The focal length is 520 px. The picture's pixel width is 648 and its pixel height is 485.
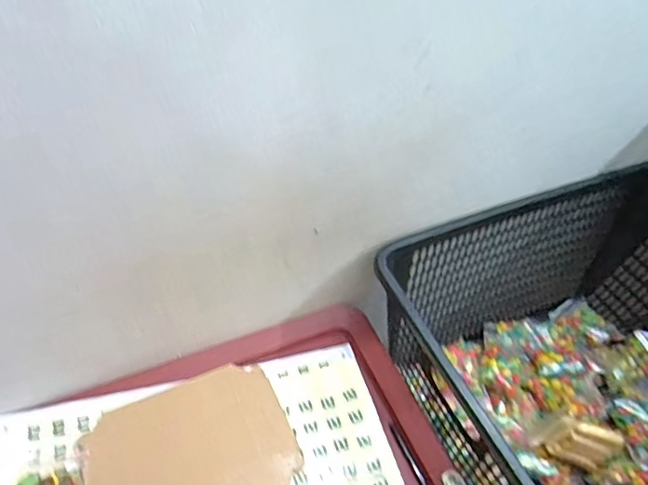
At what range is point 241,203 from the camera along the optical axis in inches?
22.06

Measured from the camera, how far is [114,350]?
64.4 cm

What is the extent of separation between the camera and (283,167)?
0.55 metres

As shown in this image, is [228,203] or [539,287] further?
[539,287]

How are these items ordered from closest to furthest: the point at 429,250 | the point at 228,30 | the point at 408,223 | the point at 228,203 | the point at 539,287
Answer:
the point at 228,30 < the point at 228,203 < the point at 408,223 < the point at 429,250 < the point at 539,287

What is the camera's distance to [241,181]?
535 millimetres

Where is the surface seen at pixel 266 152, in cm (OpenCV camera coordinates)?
(-5.8, -9.0, 52.5)

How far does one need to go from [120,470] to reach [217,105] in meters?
0.47

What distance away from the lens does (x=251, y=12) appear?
0.41 metres

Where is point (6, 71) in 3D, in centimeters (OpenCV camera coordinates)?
(-22.3, -12.0, 35.8)

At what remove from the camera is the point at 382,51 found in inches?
19.64

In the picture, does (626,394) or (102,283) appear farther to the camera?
(626,394)

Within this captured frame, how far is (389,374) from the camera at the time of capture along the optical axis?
29.03 inches

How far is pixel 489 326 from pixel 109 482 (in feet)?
2.25

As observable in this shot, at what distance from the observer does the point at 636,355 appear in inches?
36.54

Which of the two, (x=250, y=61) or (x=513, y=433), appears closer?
(x=250, y=61)

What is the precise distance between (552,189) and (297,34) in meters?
0.62

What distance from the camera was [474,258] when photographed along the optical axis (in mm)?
986

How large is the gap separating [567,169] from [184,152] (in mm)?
658

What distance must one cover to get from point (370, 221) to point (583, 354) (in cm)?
51.6

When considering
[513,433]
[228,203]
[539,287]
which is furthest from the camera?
[539,287]

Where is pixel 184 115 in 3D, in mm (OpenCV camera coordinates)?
(-120, -108, 446)

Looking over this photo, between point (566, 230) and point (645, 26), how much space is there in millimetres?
406
